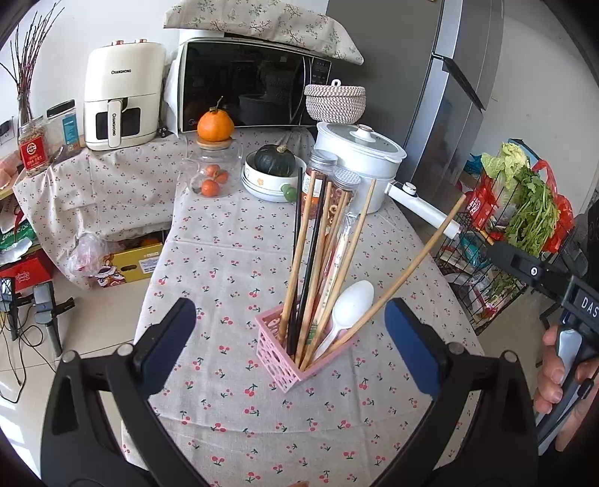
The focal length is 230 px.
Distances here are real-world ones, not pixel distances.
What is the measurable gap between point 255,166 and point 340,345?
43.1cm

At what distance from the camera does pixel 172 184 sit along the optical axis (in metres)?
0.60

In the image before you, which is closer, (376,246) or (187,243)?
(187,243)

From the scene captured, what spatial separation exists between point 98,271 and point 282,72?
746mm

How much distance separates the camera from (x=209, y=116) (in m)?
0.41

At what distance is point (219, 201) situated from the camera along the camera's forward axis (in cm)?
50.0

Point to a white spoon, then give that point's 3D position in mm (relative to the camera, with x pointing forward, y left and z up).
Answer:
(352, 300), at (210, -61, -62)

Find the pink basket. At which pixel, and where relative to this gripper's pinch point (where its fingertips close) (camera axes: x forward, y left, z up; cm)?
(279, 365), offset (8.2, 1.0, -10.1)

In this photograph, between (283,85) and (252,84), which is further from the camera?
(283,85)

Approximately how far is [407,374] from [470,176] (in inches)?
106.64

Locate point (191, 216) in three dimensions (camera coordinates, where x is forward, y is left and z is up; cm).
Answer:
(44.6, 20.2, 4.0)

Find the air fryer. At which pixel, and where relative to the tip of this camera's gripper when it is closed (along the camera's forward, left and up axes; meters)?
[120,96], offset (0.235, 0.409, 0.373)

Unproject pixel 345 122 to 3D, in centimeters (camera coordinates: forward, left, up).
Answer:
(53.6, -14.7, 29.6)

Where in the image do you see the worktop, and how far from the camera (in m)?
[232,255], 0.393 m

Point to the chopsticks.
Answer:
(297, 258)

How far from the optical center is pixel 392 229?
546 millimetres

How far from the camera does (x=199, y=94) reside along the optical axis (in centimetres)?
45.4

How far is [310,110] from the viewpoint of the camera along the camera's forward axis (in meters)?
0.55

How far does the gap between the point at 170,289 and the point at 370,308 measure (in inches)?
11.26

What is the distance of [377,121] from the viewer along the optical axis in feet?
2.29

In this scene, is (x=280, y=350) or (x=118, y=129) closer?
(x=280, y=350)

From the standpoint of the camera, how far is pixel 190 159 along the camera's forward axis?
0.45 m
